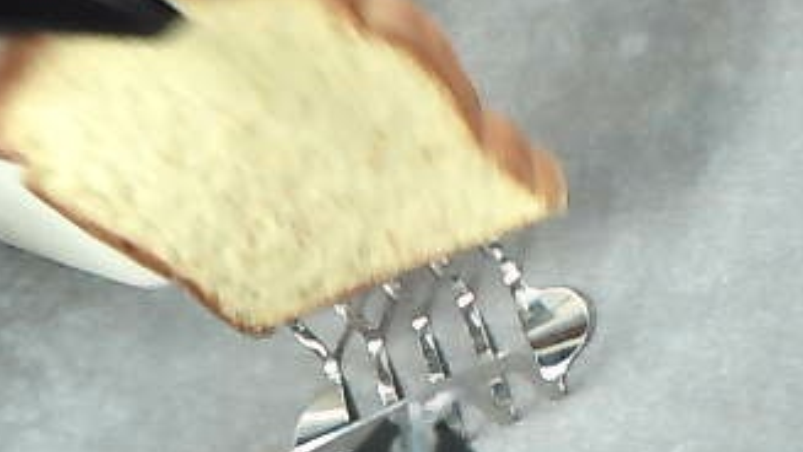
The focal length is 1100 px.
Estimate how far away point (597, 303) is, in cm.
38.5
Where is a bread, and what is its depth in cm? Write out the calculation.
Location: (290, 148)
Edge pixels: (135, 256), (418, 8)
Span in pixels = sqrt((418 - 135)^2 + (256 - 8)^2) = 376 px
Physical span ≈ 9.2 cm
Depth = focal length * physical span / span in pixels = 1100 * 9.2 / 376 = 26.9 cm
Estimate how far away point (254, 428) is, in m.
0.415
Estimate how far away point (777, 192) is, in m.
0.379
